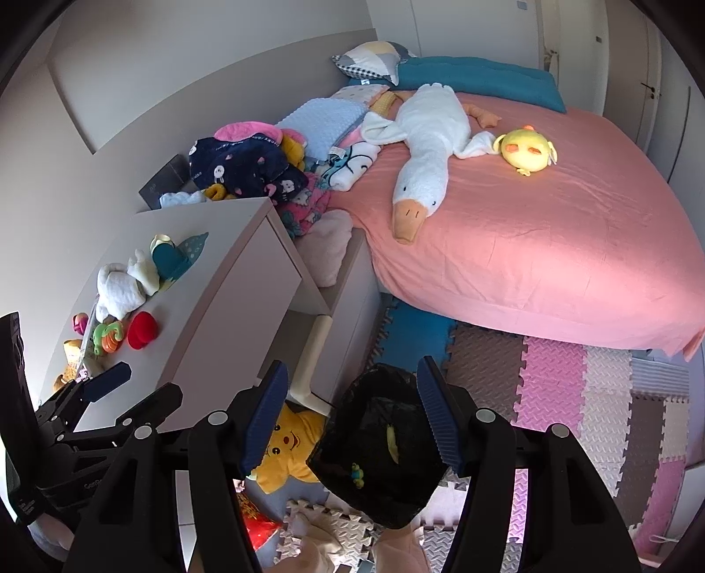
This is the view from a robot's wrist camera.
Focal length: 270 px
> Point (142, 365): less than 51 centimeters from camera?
yes
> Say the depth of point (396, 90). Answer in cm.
127.1 centimeters
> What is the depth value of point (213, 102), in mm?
635 millimeters
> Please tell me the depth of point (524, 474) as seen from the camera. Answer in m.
0.598 meters
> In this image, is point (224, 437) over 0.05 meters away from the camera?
yes
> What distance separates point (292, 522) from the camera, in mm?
663 millimeters
